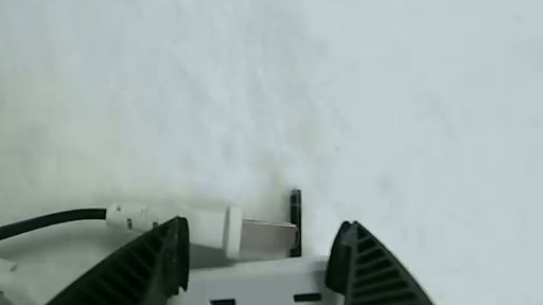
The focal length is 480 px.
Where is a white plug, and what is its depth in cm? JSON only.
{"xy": [223, 230], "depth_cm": 13.4}
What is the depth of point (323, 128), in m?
0.145
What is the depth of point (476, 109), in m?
0.141
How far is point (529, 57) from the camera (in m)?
0.141
